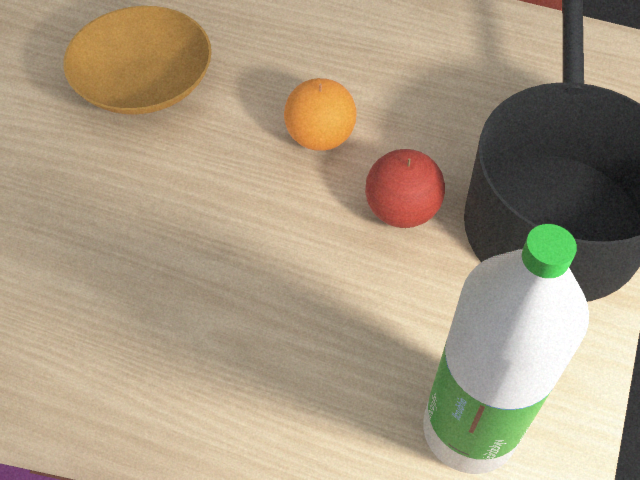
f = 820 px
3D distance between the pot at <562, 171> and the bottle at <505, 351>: 17.2 inches
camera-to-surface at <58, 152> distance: 36.8 inches
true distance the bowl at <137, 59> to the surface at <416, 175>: 16.0 inches
